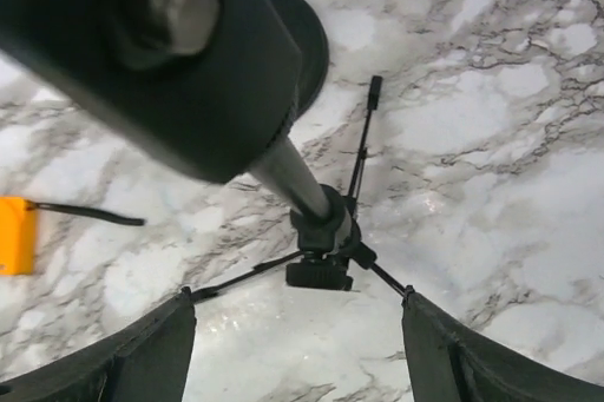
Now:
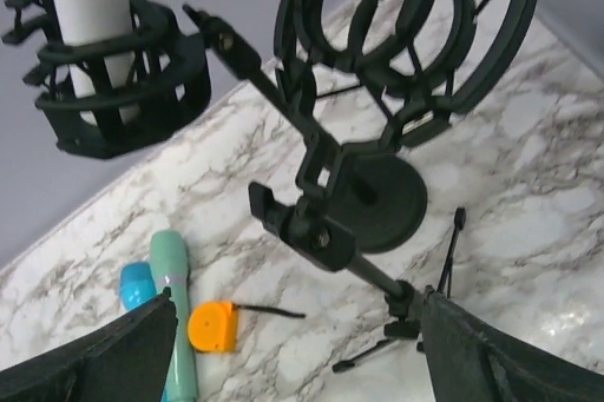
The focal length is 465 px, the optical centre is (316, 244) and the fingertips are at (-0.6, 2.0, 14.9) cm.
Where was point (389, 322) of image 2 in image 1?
[297, 260]
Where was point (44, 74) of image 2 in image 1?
out of view
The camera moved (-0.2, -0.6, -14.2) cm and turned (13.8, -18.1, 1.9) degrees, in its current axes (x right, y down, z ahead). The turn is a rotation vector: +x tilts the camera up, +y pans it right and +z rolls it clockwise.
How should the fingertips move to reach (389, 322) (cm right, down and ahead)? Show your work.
Match in image 1: (297, 260)
Lens distortion: small
Without the rotation = (297, 260) rotated by (-13.8, 18.1, -1.9) degrees = (453, 377)
Parallax in x = 453 − 389 = 64 px
Pixels from centre = 453 − 316 = 137 px
Depth = (focal length × move right − pixels from centre × move ahead) / parallax = (465 × (-0.2) − 137 × (-14.2)) / 64 = (-93 − (-1945.4)) / 64 = 1852.4 / 64 = 28.9 cm
Right of the camera = (x − centre x) × depth / focal length = (389 − 316) × 28.9 / 465 = 4.5 cm
Down from the camera = (y − centre y) × depth / focal length = (322 − 244) × 28.9 / 465 = 4.8 cm
From the fingertips = (right, down, depth) − fingertips = (4.5, 4.8, 28.9) − (-0.6, 2.0, 14.9) = (5.1, 2.8, 14.0) cm
Between the fingers? no
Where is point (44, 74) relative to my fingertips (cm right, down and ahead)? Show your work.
Match in image 1: out of view, so can't triangulate
Depth ≈ 25.0 cm
Right of the camera ≈ -14.9 cm
Down from the camera ≈ -9.2 cm
From the fingertips = (right, down, depth) − fingertips = (-14.9, -9.2, 25.0) − (-0.6, 2.0, 14.9) = (-14.3, -11.2, 10.1) cm
Between the fingers? no
